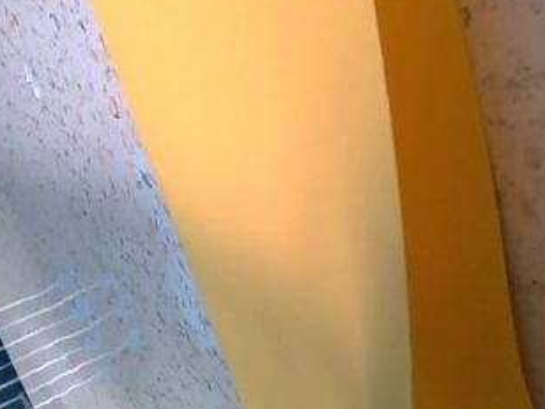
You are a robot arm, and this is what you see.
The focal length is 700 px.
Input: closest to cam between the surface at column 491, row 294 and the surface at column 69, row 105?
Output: The surface at column 491, row 294
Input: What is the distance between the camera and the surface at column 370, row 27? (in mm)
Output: 75 mm
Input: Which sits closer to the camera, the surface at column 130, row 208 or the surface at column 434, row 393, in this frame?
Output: The surface at column 434, row 393
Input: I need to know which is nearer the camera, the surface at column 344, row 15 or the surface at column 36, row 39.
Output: The surface at column 344, row 15
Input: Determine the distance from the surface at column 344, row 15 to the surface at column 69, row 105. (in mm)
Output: 133 mm
